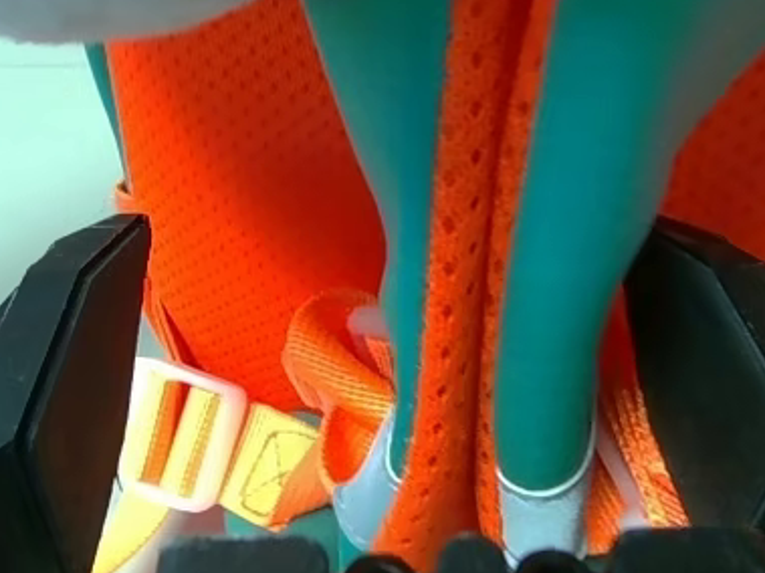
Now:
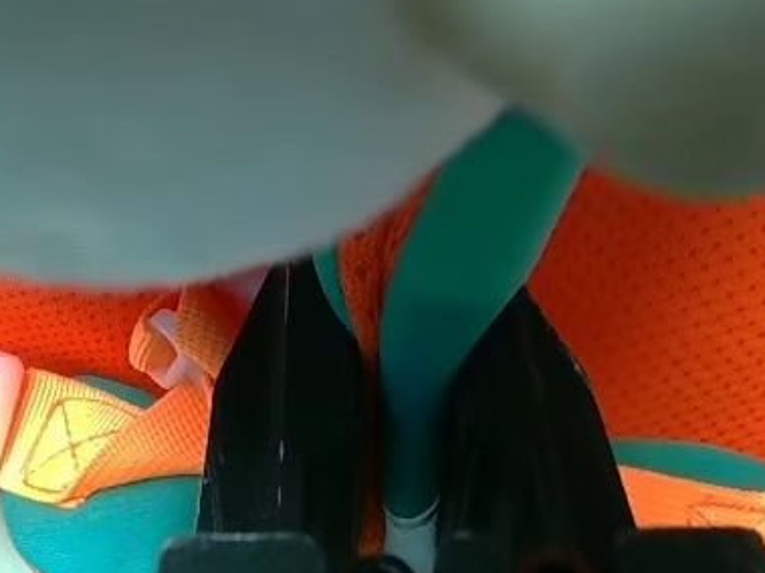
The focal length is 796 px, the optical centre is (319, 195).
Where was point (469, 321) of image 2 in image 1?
moved
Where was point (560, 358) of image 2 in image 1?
on the gripper
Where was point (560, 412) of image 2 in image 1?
on the gripper
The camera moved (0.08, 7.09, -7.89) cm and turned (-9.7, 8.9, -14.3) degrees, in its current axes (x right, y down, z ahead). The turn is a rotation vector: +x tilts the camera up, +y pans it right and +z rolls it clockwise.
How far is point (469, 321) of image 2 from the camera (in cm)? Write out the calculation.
Match in image 1: it moved, so can't triangulate
Depth ≈ 8.7 cm
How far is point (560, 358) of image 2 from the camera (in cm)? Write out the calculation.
Match in image 1: it moves with the camera, so can't triangulate
Depth ≈ 9.0 cm
